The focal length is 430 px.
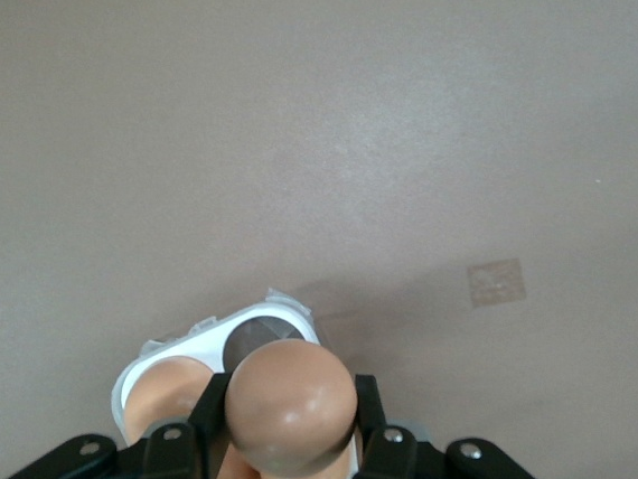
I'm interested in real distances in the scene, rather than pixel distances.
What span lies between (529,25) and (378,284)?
16.4 centimetres

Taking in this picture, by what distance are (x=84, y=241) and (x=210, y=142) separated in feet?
0.29

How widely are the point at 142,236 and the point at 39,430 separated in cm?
12.3

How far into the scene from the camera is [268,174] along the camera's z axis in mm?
238

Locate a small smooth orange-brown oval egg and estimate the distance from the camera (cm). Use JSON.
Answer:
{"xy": [290, 409], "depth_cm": 13.1}

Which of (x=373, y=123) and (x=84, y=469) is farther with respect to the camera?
(x=373, y=123)

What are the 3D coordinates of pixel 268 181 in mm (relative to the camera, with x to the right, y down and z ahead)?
(-28, -32, 238)

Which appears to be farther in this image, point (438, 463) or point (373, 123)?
point (373, 123)

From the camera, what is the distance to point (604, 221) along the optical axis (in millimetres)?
233

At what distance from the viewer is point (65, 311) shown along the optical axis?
0.24 m

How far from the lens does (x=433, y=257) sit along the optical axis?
23.5 cm

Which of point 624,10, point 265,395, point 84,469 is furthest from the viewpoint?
point 624,10

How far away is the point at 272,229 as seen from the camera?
23.8cm

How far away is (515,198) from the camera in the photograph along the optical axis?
0.23m

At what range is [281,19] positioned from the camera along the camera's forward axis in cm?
23.7

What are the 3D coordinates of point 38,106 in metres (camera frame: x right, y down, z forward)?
(-0.156, -0.074, 0.242)

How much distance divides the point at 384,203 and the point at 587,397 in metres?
0.15

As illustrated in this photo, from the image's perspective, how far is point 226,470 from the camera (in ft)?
0.58
